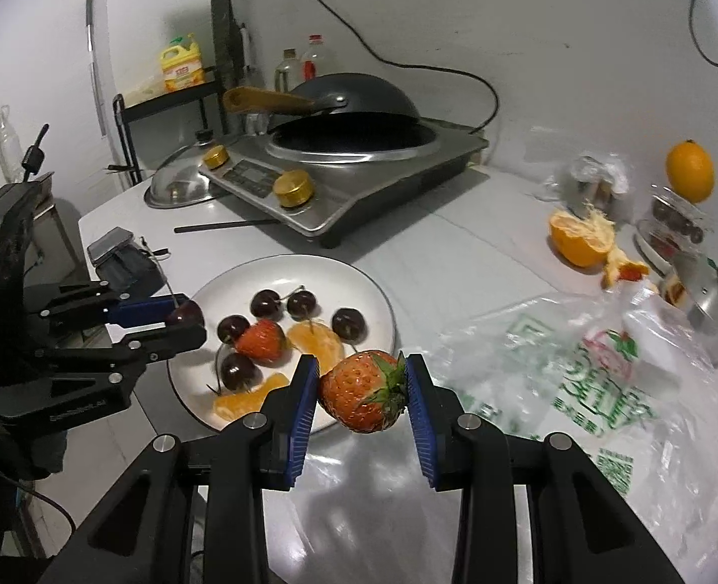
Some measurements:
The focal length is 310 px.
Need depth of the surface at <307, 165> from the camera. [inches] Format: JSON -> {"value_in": 14.1}
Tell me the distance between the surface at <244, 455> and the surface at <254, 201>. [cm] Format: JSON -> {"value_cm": 32.0}
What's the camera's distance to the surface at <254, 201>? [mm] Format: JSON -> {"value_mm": 334}
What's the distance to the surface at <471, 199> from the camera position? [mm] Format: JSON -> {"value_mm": 459}
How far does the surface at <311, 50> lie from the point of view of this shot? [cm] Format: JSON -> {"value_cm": 58.8}
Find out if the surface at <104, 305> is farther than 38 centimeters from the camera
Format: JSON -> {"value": false}
